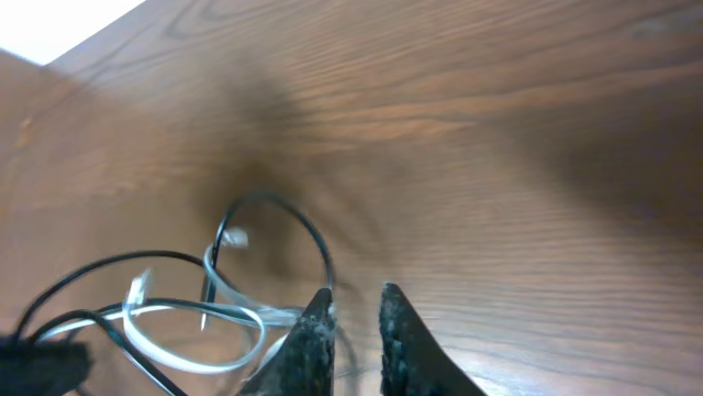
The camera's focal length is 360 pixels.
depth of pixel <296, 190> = 344 millimetres.
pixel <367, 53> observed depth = 335 millimetres.
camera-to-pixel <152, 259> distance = 440 millimetres.
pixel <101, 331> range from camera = 461 millimetres.
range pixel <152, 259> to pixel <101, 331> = 128 millimetres.
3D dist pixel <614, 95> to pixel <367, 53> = 200 millimetres.
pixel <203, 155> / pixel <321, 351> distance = 409 millimetres.
